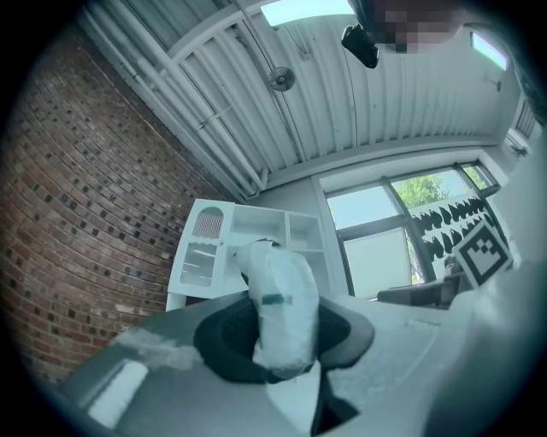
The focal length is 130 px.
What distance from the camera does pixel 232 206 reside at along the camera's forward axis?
889mm

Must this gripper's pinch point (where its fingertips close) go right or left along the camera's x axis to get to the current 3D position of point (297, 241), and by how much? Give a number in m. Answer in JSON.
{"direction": "right", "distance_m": 0.187}

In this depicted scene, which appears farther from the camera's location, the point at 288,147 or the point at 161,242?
the point at 288,147

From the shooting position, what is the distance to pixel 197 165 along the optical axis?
1201mm

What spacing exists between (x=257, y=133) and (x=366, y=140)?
139.6 centimetres

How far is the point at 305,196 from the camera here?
4.926ft

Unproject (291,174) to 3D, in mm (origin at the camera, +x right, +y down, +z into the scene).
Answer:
(203, -611, 1639)

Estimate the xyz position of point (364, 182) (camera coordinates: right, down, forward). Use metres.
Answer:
(1.232, -0.536, 1.546)

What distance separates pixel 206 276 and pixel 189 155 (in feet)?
3.956

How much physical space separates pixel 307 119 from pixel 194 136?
1.198 m

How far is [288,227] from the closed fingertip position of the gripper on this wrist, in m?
0.818

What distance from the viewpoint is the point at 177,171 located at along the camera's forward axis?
0.958m

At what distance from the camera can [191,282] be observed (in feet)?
1.906

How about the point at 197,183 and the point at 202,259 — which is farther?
the point at 197,183

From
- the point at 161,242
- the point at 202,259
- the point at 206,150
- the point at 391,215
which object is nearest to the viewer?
the point at 202,259

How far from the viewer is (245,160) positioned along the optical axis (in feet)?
4.096

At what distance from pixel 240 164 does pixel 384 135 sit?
1891mm

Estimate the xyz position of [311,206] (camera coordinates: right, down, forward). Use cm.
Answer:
(39.9, -16.3, 140.0)

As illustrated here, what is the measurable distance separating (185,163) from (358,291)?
2.240m

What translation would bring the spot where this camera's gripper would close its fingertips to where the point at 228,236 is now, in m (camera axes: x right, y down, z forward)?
(-0.300, 0.047, 0.662)

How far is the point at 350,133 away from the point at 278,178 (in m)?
1.106

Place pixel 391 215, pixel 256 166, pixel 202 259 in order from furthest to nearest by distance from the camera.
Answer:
pixel 256 166 → pixel 391 215 → pixel 202 259

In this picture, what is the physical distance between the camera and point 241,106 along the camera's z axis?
106.1 centimetres

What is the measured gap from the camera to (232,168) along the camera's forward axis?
130.1 centimetres

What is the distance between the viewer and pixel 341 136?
4.373 ft

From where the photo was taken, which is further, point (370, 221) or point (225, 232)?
point (370, 221)

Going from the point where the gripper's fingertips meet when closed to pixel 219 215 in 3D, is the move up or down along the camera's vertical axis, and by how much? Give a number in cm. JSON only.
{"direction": "up", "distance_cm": 8.9}
